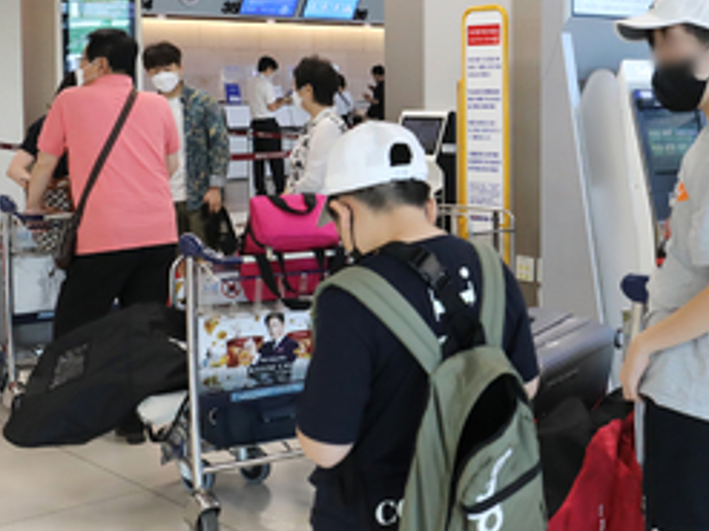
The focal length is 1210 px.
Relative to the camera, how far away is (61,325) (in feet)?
16.4

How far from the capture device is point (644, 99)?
5.25 metres

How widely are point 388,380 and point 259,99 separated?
44.1ft

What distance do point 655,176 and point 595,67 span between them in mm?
729

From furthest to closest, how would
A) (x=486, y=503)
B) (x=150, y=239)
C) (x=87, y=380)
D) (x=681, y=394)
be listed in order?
1. (x=150, y=239)
2. (x=87, y=380)
3. (x=681, y=394)
4. (x=486, y=503)

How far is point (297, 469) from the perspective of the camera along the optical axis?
192 inches

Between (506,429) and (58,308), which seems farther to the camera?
(58,308)

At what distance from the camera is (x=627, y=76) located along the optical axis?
17.1 feet

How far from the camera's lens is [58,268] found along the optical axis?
5.38 m

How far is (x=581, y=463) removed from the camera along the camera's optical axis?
112 inches

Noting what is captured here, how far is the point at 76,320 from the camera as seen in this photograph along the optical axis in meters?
4.97

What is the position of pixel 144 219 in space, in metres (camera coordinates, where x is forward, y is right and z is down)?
(4.96, -0.80, -0.18)

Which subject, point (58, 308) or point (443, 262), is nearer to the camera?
point (443, 262)

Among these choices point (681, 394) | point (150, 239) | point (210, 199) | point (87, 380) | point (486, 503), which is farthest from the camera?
point (210, 199)

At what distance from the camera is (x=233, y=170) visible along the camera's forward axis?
678 inches

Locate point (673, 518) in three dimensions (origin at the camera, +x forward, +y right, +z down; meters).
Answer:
(2.39, 0.65, 0.52)

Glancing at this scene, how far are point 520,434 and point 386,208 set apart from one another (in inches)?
15.9

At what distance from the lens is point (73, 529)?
4.24m

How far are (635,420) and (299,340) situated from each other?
1801mm

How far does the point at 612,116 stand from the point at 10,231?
103 inches

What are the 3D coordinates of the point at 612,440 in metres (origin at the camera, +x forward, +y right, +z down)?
(2.76, 0.60, 0.41)

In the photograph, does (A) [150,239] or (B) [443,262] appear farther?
(A) [150,239]

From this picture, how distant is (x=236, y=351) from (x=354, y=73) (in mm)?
15880
